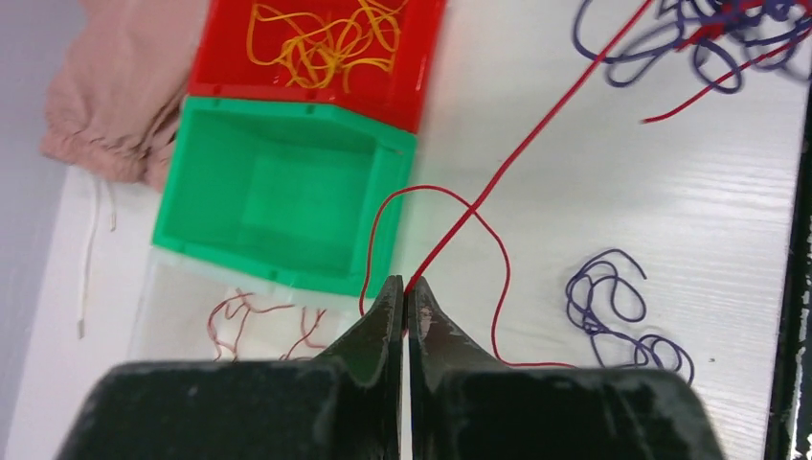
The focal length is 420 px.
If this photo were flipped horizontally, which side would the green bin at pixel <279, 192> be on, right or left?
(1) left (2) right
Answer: 2
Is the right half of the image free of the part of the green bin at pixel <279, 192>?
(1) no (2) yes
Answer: 2
